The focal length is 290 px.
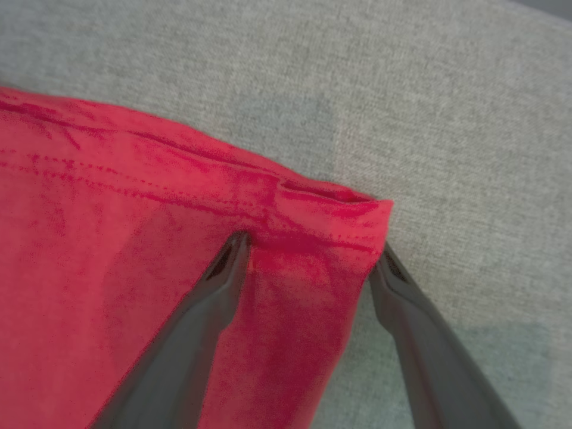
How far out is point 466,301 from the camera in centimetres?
8.9

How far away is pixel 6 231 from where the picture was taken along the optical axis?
98 millimetres

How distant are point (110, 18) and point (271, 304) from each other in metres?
0.11

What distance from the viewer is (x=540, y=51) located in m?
0.09

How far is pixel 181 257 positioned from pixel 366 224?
0.196 ft

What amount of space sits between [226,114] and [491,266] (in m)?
0.10

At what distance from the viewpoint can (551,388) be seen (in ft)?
0.30

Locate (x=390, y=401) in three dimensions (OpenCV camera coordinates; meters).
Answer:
(0.033, 0.060, 0.092)

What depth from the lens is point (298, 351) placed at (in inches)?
3.68

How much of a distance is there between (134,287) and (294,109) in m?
0.08

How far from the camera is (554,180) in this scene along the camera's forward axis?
86 millimetres

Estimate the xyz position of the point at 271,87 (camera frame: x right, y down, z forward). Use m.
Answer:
(-0.005, -0.041, 0.094)

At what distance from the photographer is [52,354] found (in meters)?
0.10

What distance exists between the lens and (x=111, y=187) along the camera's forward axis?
0.10m
